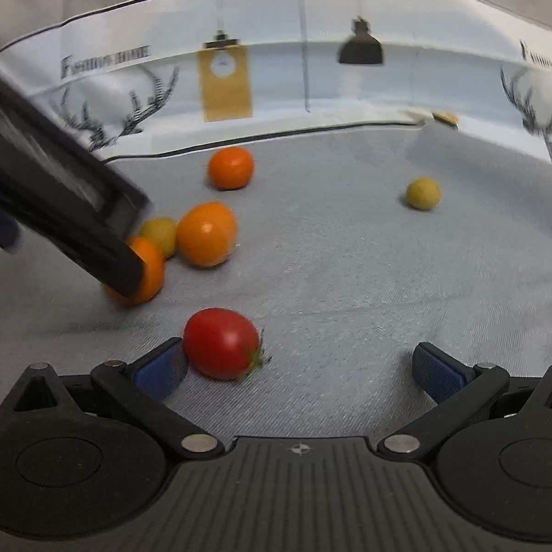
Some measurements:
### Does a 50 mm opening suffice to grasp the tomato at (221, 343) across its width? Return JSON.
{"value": true}

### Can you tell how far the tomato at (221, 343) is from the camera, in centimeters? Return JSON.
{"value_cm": 13.4}

